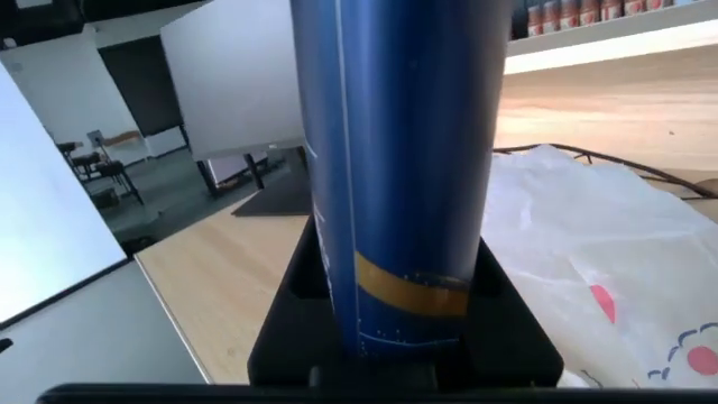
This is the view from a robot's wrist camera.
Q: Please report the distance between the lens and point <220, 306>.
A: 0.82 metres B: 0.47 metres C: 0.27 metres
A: B
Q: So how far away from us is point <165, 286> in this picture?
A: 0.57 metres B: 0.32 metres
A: A
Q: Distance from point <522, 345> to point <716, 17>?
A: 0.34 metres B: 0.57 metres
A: A
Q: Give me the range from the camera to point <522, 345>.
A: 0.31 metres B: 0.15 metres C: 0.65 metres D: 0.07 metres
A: D
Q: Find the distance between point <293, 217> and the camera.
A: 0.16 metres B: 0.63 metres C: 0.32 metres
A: B
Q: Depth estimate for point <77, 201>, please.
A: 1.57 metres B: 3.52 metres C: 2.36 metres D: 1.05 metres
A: C
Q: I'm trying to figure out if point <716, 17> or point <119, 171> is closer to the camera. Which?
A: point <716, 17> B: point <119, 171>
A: A
